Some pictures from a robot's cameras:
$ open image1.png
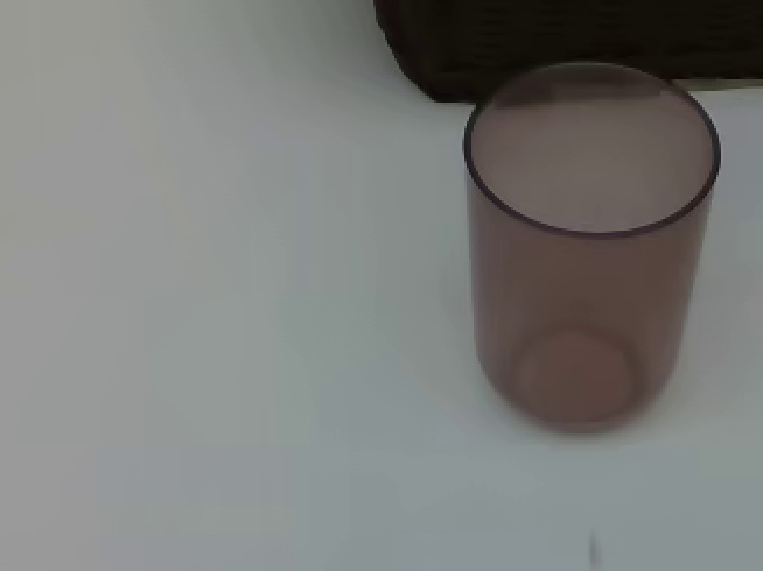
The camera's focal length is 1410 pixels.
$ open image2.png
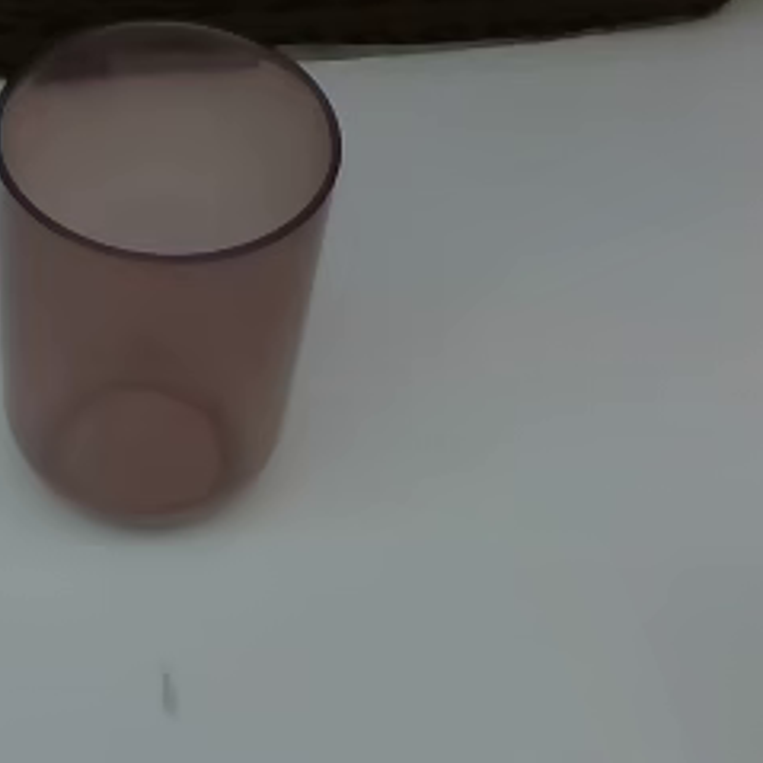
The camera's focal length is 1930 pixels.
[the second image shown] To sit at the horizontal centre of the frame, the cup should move right.
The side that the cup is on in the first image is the right.
